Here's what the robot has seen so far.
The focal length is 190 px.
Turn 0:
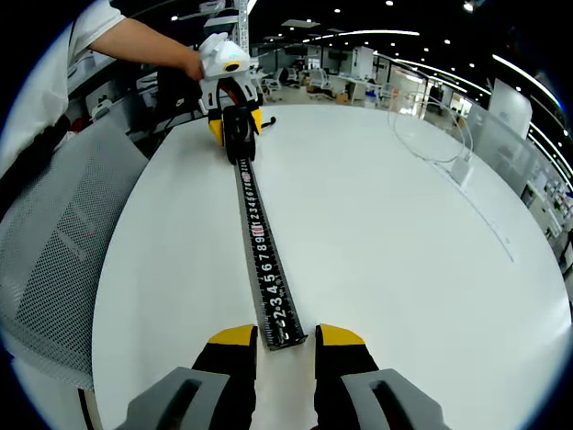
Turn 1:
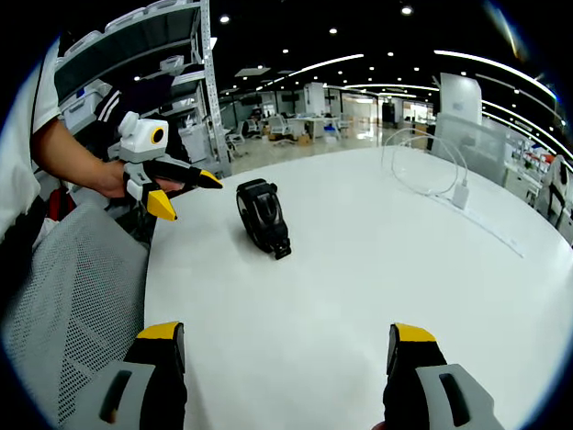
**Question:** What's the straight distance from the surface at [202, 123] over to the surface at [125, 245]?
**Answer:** 1108 mm.

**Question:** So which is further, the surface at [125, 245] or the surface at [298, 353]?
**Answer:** The surface at [125, 245].

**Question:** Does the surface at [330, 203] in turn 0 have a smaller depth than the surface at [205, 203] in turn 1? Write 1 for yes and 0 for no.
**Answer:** 1

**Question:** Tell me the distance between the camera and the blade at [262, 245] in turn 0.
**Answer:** 168 mm.

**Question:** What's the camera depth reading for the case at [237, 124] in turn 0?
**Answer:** 259 mm.

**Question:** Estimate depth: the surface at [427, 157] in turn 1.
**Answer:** 649 mm.

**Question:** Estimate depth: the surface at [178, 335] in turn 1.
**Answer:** 81 mm.

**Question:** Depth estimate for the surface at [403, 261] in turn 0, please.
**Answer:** 160 mm.

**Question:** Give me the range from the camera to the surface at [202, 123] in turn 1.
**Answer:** 1101 mm.

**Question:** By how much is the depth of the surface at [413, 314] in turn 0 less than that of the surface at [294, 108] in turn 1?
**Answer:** 5436 mm.

